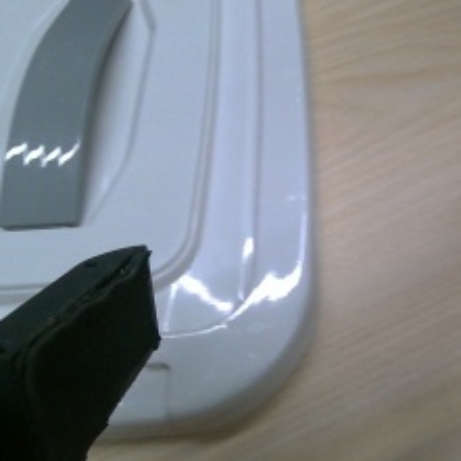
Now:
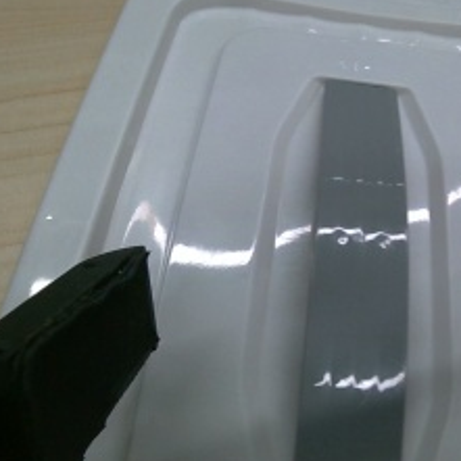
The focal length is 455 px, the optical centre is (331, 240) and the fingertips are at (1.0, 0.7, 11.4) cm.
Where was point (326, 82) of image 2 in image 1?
out of view
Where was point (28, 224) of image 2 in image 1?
out of view
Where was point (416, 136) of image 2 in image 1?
[145, 22]
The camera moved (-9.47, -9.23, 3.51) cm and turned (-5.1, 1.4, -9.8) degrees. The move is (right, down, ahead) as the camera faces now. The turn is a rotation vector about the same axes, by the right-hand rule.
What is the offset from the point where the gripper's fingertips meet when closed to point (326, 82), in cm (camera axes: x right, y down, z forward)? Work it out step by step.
Same point in image 1: out of view, so can't triangulate
Estimated depth ~ 15.0 cm
Right of the camera = (x - centre x) * depth / focal length = (326 - 331) * 15.0 / 455 = -0.2 cm
Down from the camera = (y - centre y) * depth / focal length = (82 - 240) * 15.0 / 455 = -5.2 cm
Offset = (right, down, depth) - fingertips = (-0.2, -5.2, 15.0) - (1.0, 0.7, 11.4) = (-1.2, -5.9, 3.6) cm
Between the fingers? no
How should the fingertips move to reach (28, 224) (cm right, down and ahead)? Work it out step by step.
Same point in image 1: out of view, so can't triangulate
Estimated depth ~ 13.0 cm
Right of the camera = (x - centre x) * depth / focal length = (28 - 331) * 13.0 / 455 = -8.7 cm
Down from the camera = (y - centre y) * depth / focal length = (224 - 240) * 13.0 / 455 = -0.5 cm
Offset = (right, down, depth) - fingertips = (-8.7, -0.5, 13.0) - (1.0, 0.7, 11.4) = (-9.7, -1.2, 1.6) cm
Between the fingers? no
